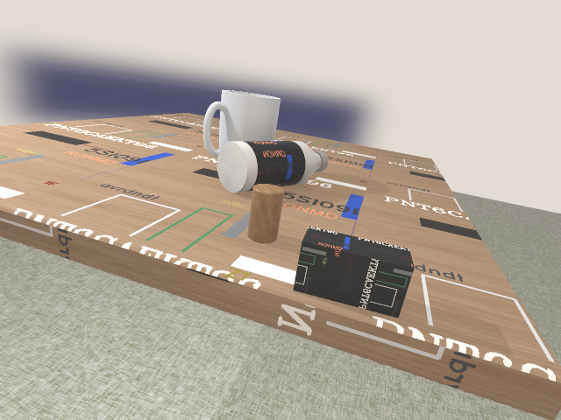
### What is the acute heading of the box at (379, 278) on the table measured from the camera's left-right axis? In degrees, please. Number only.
14

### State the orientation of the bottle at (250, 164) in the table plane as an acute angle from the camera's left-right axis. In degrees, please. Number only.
43

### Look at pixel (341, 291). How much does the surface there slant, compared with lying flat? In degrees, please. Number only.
90

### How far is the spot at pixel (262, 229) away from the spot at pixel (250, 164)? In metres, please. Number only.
0.115

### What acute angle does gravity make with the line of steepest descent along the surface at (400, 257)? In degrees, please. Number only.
90

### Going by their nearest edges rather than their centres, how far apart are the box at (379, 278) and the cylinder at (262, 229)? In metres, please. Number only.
0.048

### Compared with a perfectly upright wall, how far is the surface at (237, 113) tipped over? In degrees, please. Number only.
1

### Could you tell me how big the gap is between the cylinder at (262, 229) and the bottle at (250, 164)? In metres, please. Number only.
0.082

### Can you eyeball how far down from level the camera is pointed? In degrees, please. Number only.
20

